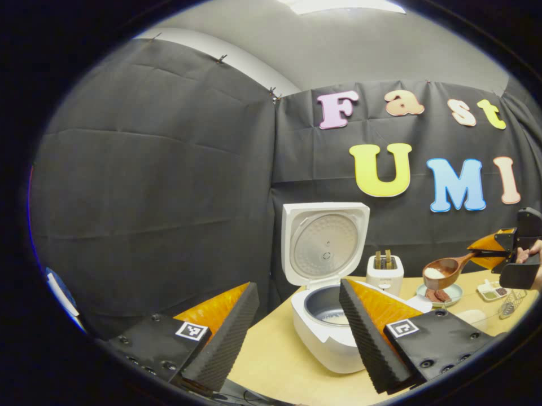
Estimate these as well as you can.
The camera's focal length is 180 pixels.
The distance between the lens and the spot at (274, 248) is 1.199 m.
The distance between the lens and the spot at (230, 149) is 0.981 m.
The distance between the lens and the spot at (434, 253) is 0.603 m.
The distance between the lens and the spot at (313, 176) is 1.084 m.
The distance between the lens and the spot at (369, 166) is 0.867 m.
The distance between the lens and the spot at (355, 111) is 0.949 m.
